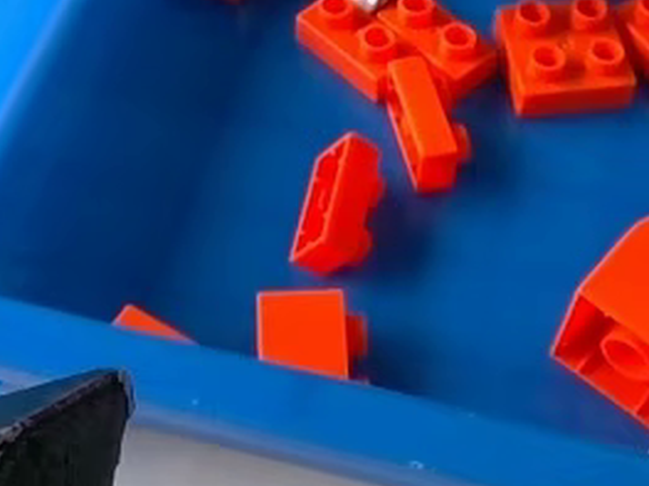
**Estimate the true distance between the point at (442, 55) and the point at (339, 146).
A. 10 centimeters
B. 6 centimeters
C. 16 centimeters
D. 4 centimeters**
D

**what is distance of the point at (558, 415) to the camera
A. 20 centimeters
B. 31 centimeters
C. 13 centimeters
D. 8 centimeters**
A

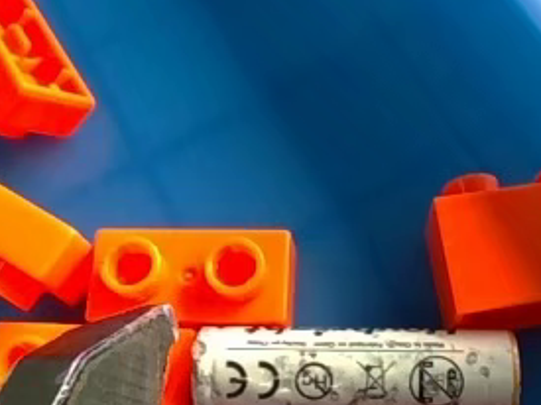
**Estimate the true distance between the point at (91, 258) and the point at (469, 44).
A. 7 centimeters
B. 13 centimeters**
A

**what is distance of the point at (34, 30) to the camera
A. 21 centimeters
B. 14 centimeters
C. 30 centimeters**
B

